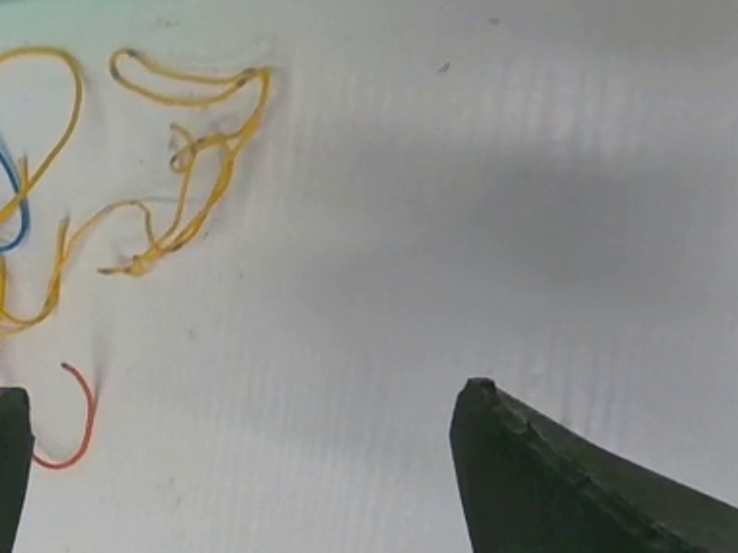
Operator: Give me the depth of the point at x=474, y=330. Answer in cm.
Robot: 23.9
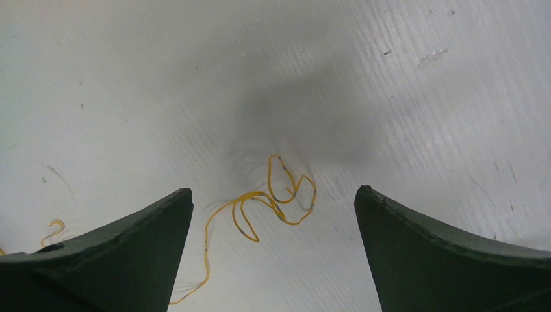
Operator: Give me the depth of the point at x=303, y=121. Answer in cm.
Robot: 18.2
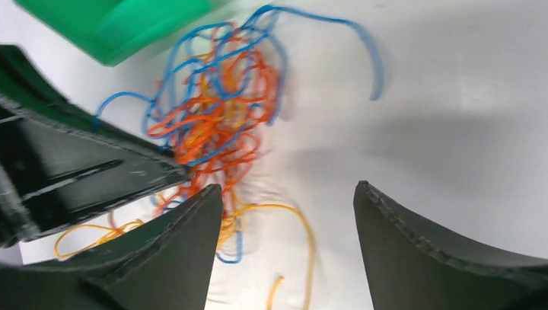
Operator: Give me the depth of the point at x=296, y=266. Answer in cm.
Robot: 21.1
